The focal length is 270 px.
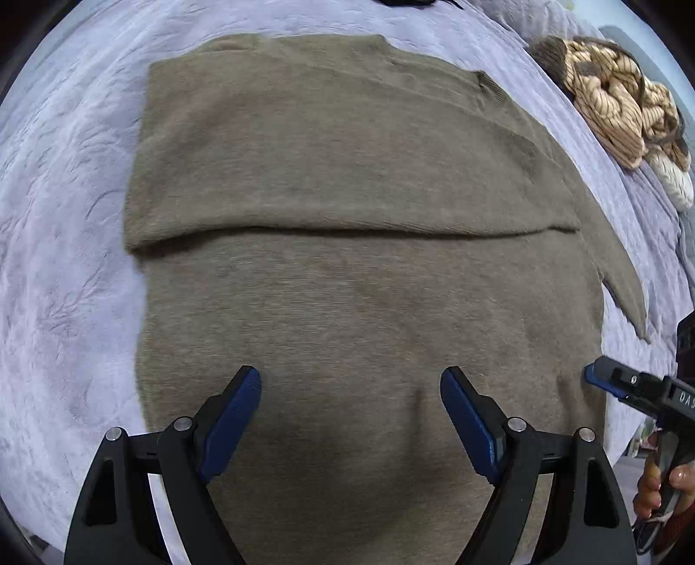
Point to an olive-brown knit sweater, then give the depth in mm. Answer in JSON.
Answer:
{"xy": [356, 296], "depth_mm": 131}

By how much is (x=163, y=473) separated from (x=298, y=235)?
4.49 inches

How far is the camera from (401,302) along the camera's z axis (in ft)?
0.452

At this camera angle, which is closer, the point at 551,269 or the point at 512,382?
the point at 512,382

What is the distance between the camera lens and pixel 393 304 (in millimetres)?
136

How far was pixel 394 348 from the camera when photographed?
13.2 centimetres

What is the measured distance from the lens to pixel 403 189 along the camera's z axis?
15.0cm

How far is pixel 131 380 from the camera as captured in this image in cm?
10.0

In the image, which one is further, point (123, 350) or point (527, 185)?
point (527, 185)

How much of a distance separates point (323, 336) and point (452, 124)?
19.2 centimetres

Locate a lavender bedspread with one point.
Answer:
(65, 217)

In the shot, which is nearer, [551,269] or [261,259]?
[261,259]

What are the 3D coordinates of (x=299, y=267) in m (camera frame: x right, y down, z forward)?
(-0.023, -0.012, 0.125)

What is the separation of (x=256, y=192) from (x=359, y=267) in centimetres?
6.5

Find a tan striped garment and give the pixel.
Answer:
(621, 104)

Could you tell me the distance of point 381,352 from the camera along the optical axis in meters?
0.130

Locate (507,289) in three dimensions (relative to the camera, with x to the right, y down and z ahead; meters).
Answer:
(0.109, -0.003, 0.163)

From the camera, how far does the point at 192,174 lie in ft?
0.373

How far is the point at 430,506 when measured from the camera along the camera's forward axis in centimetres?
12.1

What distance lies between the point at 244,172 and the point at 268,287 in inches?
2.47
